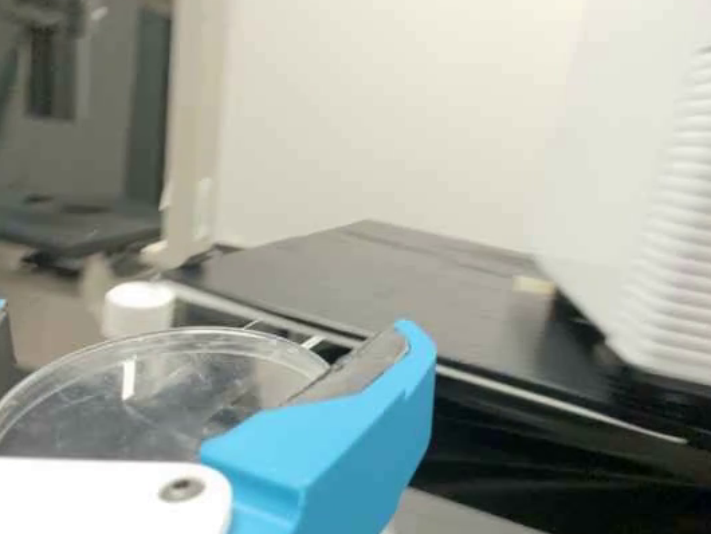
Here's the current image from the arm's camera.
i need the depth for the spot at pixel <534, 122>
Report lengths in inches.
about 40.9 in

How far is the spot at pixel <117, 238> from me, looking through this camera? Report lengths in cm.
about 55.5 cm

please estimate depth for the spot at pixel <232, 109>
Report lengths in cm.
about 123.1 cm

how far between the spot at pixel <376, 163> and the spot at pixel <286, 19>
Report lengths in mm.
about 320 mm

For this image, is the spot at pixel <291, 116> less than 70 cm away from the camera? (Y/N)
N

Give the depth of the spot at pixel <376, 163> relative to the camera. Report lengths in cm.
about 114.8 cm

